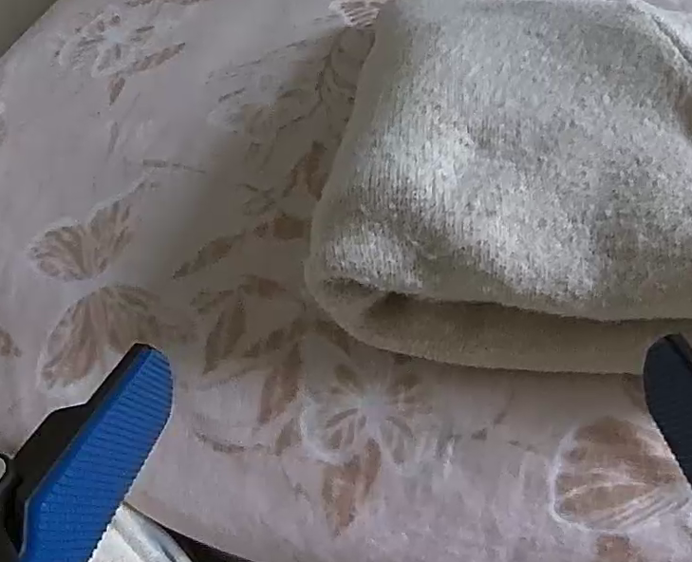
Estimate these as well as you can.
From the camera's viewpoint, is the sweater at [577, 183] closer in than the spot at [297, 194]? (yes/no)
Yes.
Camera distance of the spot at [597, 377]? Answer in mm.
235 mm.
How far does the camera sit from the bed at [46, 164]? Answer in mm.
369 mm.
